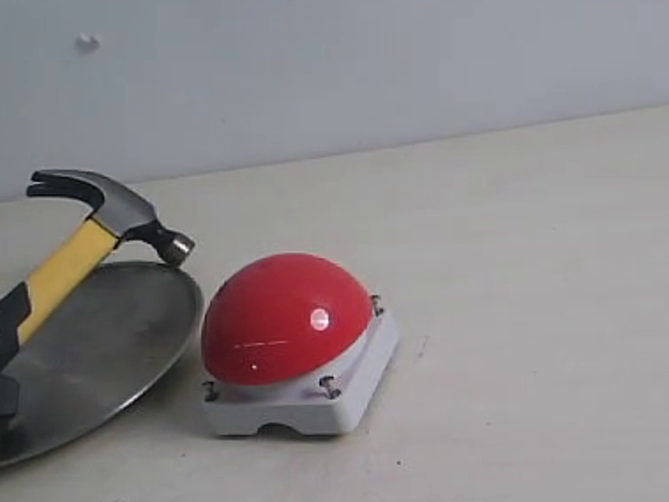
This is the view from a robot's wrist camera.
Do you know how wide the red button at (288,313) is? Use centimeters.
8.9 centimeters.
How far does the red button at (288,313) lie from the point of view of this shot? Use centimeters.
43.5 centimeters.
